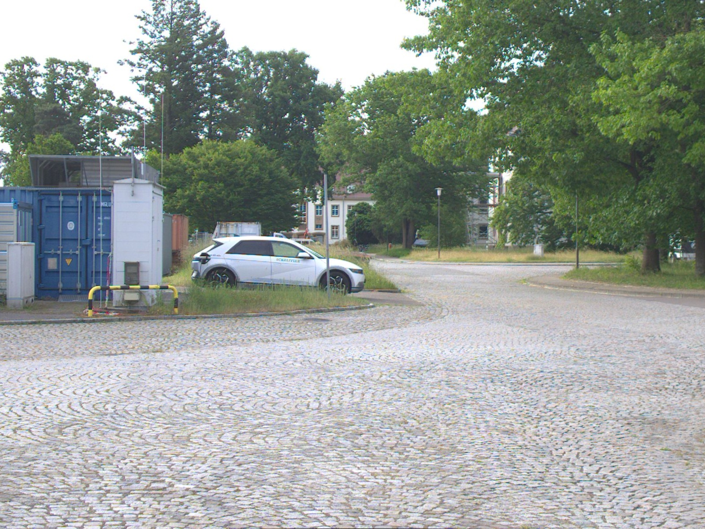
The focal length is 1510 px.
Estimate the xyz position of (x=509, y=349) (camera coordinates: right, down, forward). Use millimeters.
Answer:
(2256, 1214, 21754)

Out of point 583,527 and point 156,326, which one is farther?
point 156,326

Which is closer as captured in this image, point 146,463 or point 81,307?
point 146,463

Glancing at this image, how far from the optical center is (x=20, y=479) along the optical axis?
9.66m

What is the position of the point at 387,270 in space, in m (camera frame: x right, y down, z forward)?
(1.09, 0.20, 47.89)

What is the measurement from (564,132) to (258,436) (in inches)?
1534

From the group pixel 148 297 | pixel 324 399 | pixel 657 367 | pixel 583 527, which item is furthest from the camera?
pixel 148 297

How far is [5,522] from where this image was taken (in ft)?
26.9

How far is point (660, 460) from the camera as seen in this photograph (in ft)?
38.1

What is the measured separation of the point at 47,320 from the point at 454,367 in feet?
38.7

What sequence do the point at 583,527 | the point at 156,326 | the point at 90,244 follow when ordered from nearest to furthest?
the point at 583,527
the point at 156,326
the point at 90,244

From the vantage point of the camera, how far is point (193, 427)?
41.6ft

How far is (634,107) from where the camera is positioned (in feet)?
150

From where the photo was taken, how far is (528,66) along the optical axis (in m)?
52.4

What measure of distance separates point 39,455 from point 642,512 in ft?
14.1

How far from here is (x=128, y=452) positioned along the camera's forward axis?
36.4 feet

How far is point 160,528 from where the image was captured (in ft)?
27.1

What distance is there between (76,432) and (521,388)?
6271mm

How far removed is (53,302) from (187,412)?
19.7 m

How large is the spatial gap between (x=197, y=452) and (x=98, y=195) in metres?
24.2

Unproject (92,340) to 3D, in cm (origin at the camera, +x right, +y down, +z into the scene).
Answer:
(-435, 126, 2524)

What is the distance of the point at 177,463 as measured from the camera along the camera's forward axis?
10.6 meters

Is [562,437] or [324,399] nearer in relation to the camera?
[562,437]
